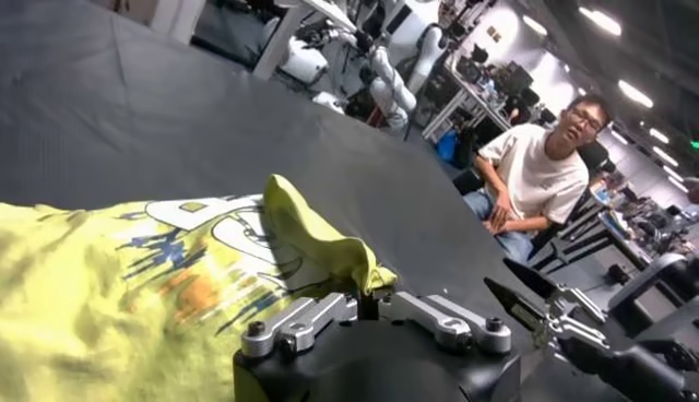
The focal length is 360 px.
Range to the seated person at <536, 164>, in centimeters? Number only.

154.4

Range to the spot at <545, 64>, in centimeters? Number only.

490.7

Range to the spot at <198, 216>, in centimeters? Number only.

29.9

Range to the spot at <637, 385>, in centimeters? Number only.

30.7

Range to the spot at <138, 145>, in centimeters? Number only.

31.5

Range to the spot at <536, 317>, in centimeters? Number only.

35.2

